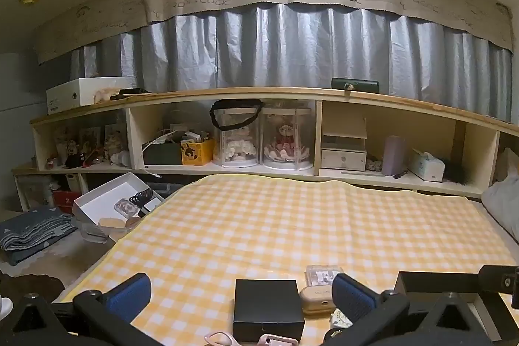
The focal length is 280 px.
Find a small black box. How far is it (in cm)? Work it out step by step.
Location: (268, 305)
Opposite edges: (233, 311), (302, 311)
Size in pixels = 302 - 233 = 69 px
Physical size ≈ 9.6 cm
Distance from the camera = focal length * physical size / size in pixels = 280 * 9.6 / 69 = 39.0 cm
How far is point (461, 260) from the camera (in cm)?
47.7
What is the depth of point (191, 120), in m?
1.13
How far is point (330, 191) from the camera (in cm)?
78.3
